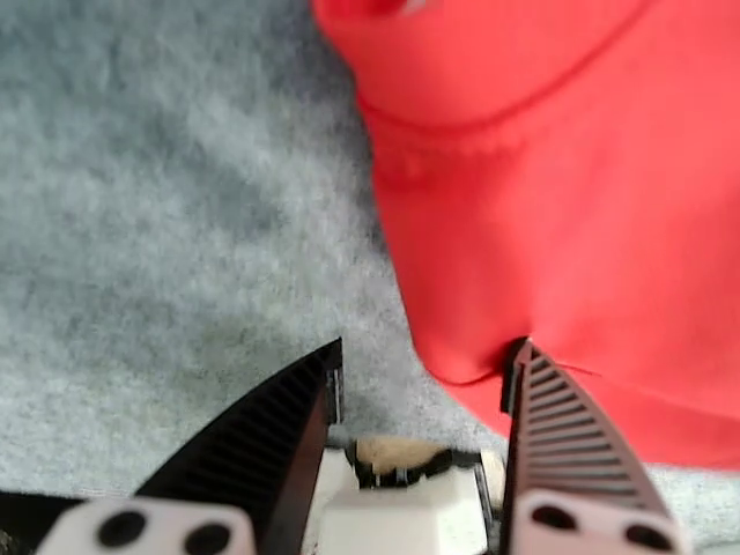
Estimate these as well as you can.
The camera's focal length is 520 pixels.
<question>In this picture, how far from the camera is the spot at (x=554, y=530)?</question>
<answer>0.073 m</answer>
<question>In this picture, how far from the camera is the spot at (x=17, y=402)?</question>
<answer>0.183 m</answer>
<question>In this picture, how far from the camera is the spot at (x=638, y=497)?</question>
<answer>0.077 m</answer>
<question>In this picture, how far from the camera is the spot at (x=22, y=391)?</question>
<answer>0.178 m</answer>
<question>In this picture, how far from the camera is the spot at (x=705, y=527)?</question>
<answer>0.259 m</answer>
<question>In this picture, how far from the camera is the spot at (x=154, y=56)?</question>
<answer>0.099 m</answer>
